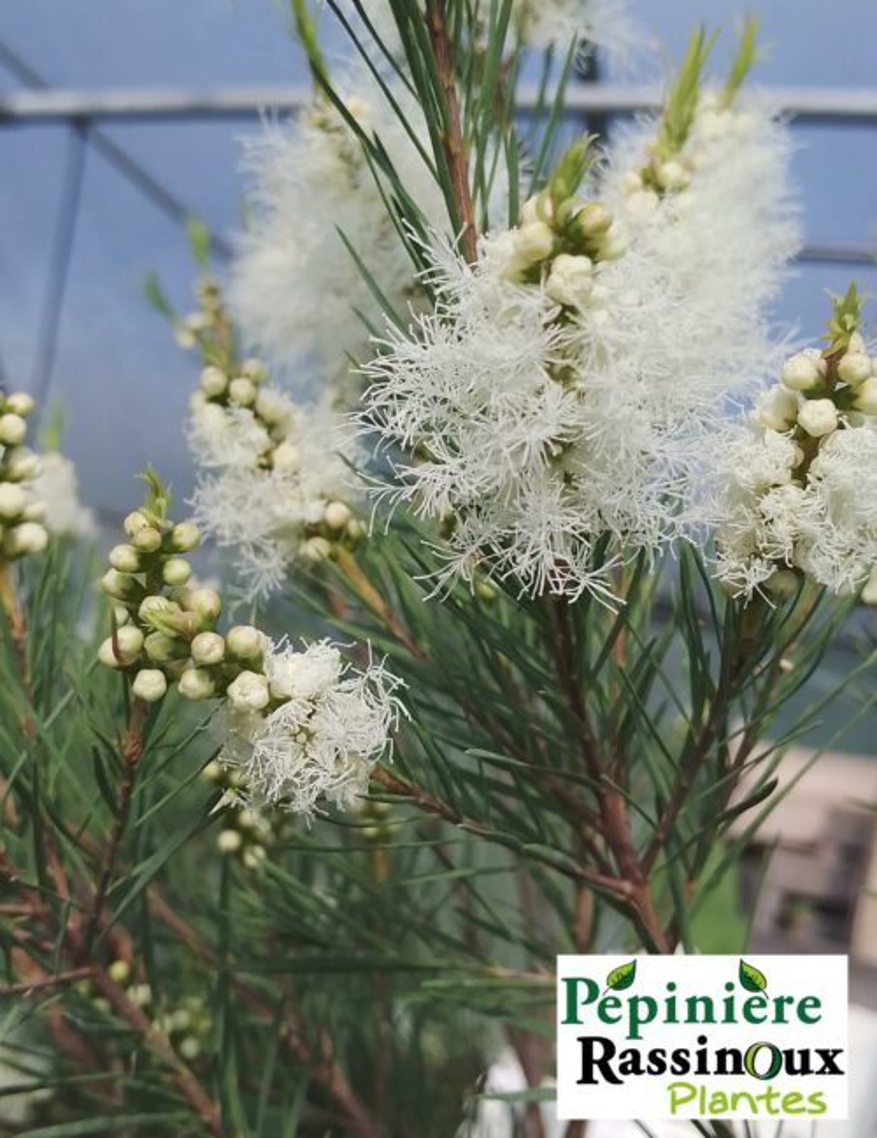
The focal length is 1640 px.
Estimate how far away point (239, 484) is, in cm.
16.4
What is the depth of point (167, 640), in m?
0.122
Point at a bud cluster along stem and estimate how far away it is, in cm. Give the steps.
Location: (267, 418)
Edge pixels: (200, 284), (334, 551)
Size in the image = sqrt((334 - 200)**2 + (551 - 284)**2) = 299 px
True size ~ 3.0 cm
Depth = focal length * true size / size in the image = 1640 * 3.0 / 299 = 16.5 cm
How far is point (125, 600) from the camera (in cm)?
12.4
